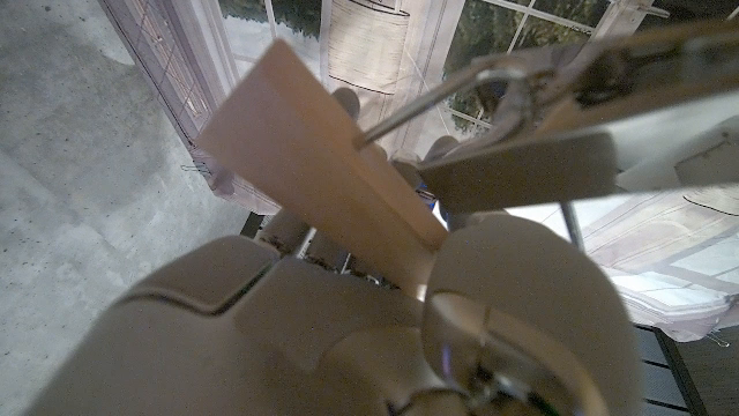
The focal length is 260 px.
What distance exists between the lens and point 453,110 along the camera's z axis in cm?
39.9

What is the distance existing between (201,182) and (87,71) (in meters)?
0.48

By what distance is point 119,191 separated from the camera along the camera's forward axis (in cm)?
64.4

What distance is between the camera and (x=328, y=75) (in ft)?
1.41

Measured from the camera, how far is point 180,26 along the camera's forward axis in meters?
0.43

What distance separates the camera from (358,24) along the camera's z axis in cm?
36.0

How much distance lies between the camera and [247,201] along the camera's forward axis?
2.403 ft

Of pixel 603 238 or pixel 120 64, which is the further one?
pixel 120 64

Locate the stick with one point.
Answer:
(329, 156)

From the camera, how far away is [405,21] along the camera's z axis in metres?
0.34

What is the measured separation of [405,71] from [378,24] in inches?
2.72

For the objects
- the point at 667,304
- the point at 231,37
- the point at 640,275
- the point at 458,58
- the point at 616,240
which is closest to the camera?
the point at 458,58

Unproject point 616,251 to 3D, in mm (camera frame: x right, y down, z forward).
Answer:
(486, 64, 516)

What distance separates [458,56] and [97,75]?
717 mm

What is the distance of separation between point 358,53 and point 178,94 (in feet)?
1.35

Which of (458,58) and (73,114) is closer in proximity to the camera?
(458,58)

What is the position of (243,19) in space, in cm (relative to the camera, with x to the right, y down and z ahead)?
(-20.9, -29.1, 40.8)

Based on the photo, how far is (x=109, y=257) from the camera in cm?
65.9
